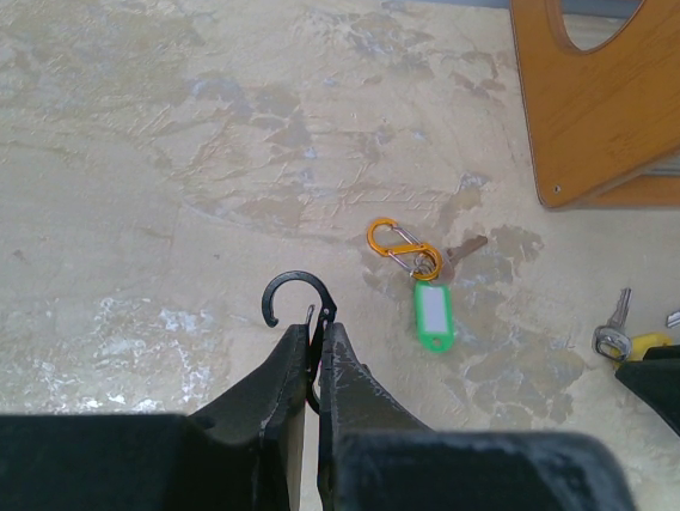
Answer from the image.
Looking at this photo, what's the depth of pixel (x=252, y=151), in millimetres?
292 mm
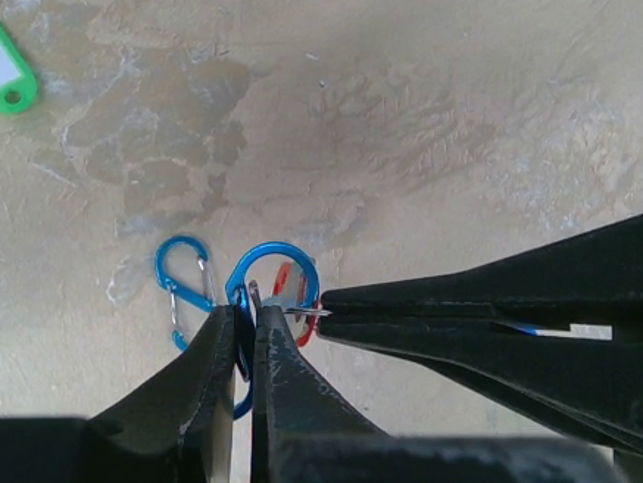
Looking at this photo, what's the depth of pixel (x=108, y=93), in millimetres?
229 mm
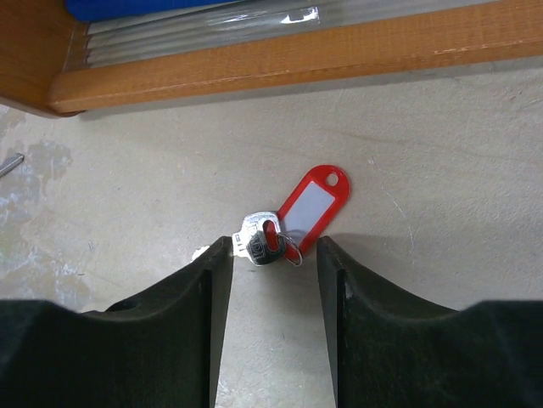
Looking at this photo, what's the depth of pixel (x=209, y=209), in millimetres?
172 mm
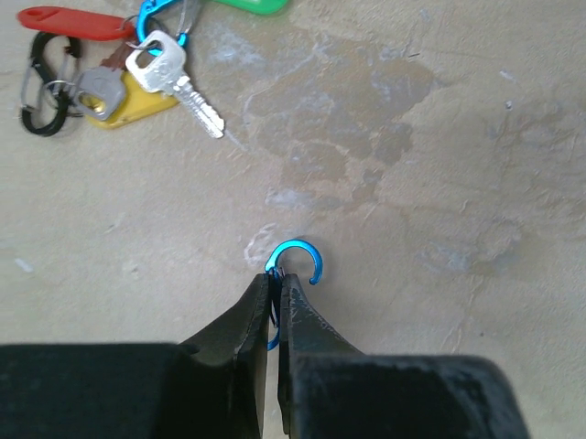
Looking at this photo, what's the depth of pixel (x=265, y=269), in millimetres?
159 mm
